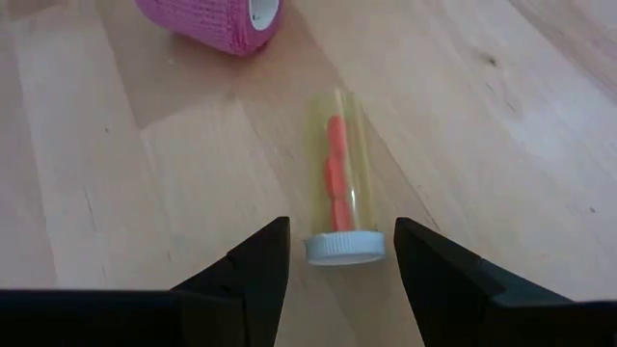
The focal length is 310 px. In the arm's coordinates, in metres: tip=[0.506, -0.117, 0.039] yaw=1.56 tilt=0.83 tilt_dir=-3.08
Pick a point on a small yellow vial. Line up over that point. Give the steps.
Small yellow vial: at (345, 241)
Spot straight below the gripper: (340, 231)
Gap right in the image ≈ 0.001 m
Gap up in the image ≈ -0.006 m
Image right, in the arm's axes = (cos(yaw), sin(yaw)) = (cos(1.56), sin(1.56)) = (0.011, 1.000)
Image up, in the arm's axes = (-sin(yaw), cos(yaw)) = (-1.000, 0.011)
Move = gap right × image right + gap up × image up = 0.001 × (0.011, 1.000) + (-0.006) × (-1.000, 0.011) = (0.006, 0.001) m
Goal = tip + move = (0.506, -0.117) + (0.006, 0.001) = (0.512, -0.116) m
Length of the move = √(0.006² + 0.001²) = 0.006 m
Already lined up (within 0.02 m)? 0.006 < 0.02, so yes
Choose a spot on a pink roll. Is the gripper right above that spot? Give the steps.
Pink roll: at (232, 24)
Spot straight below the gripper: (340, 231)
Gap right in the image ≈ -0.041 m
Gap up in the image ≈ 0.082 m
Image right, in the arm's axes = (cos(yaw), sin(yaw)) = (cos(1.56), sin(1.56)) = (0.011, 1.000)
Image up, in the arm's axes = (-sin(yaw), cos(yaw)) = (-1.000, 0.011)
Move = gap right × image right + gap up × image up = -0.041 × (0.011, 1.000) + 0.082 × (-1.000, 0.011) = (-0.082, -0.040) m
Goal = tip + move = (0.506, -0.117) + (-0.082, -0.040) = (0.424, -0.157) m
Length of the move = √((-0.082)² + (-0.040)²) = 0.091 m
Lined up (within 0.02 m)? 0.091 ≥ 0.02, so no
